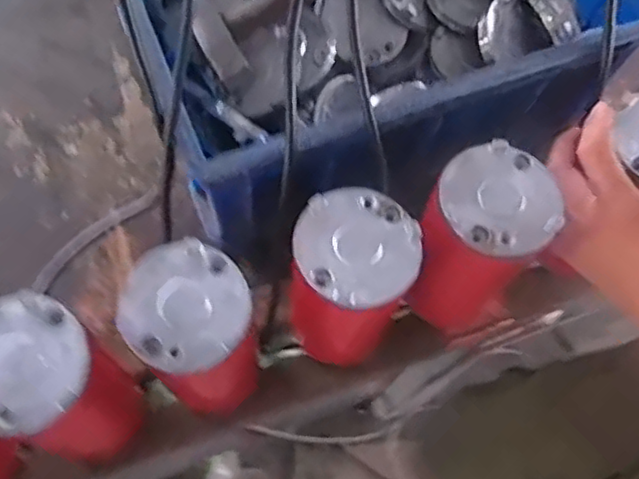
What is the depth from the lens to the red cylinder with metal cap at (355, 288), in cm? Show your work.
Edge pixels: (353, 186), (353, 365)
True size across the view ≈ 12.8 cm
Size in the image = 365 - 186 = 179 px
Focal length ≈ 640 px
Distance = focal length · true size / size in the image = 640 · 12.8 / 179 = 45.8 cm
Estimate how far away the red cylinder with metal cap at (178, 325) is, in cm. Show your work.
Edge pixels: (194, 237), (194, 411)
True size across the view ≈ 12.1 cm
Size in the image = 411 - 237 = 174 px
Distance = focal length · true size / size in the image = 640 · 12.1 / 174 = 44.5 cm
